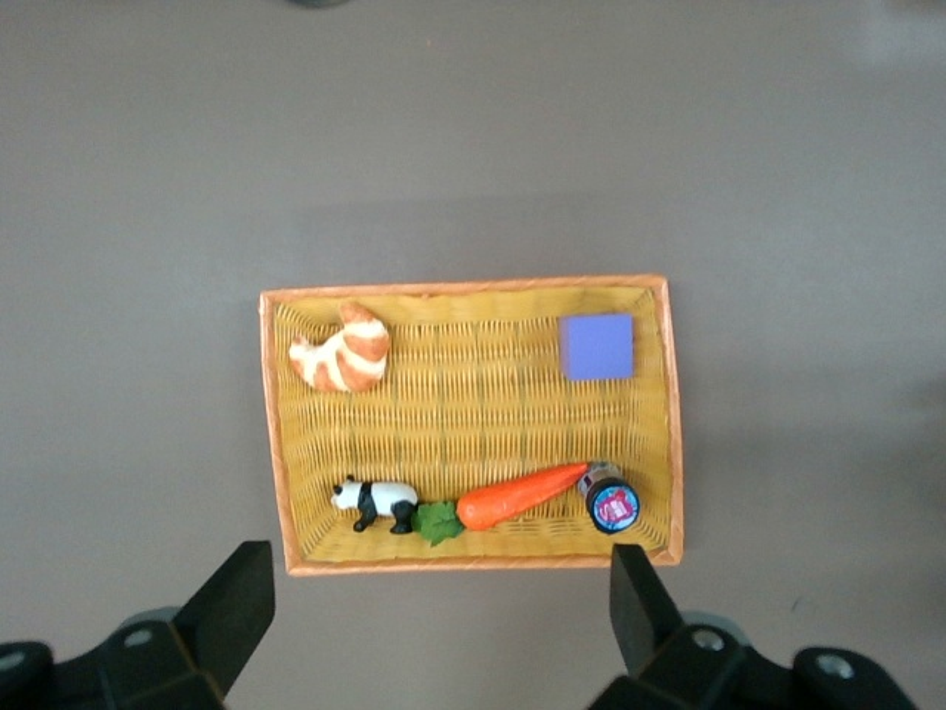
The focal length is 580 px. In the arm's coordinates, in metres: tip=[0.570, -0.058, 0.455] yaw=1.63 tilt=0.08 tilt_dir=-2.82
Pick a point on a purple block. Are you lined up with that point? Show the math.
Purple block: pixel (596, 343)
Where the gripper would land: (478, 415)
Offset right in the image ≈ 0.115 m
Offset up in the image ≈ 0.072 m
Image right, in the arm's axes = (cos(yaw), sin(yaw)) = (cos(1.63), sin(1.63)) = (-0.059, 0.998)
Image up, in the arm's axes = (-sin(yaw), cos(yaw)) = (-0.998, -0.059)
Move = offset right × image right + offset up × image up = 0.115 × (-0.059, 0.998) + 0.072 × (-0.998, -0.059) = (-0.079, 0.111) m
New position = tip + move = (0.570, -0.058) + (-0.079, 0.111) = (0.491, 0.053) m
Distance to move = √((-0.079)² + 0.111²) = 0.136 m
Lined up (within 0.02 m)? 0.136 ≥ 0.02, so no
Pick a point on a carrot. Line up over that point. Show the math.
Carrot: pixel (494, 503)
Where the gripper would land: (478, 415)
Offset right in the image ≈ 0.015 m
Offset up in the image ≈ -0.088 m
Image right, in the arm's axes = (cos(yaw), sin(yaw)) = (cos(1.63), sin(1.63)) = (-0.059, 0.998)
Image up, in the arm's axes = (-sin(yaw), cos(yaw)) = (-0.998, -0.059)
Move = offset right × image right + offset up × image up = 0.015 × (-0.059, 0.998) + (-0.088) × (-0.998, -0.059) = (0.087, 0.020) m
New position = tip + move = (0.570, -0.058) + (0.087, 0.020) = (0.657, -0.038) m
Distance to move = √(0.087² + 0.020²) = 0.089 m
Lined up before the move (within 0.02 m)? 0.089 ≥ 0.02, so no
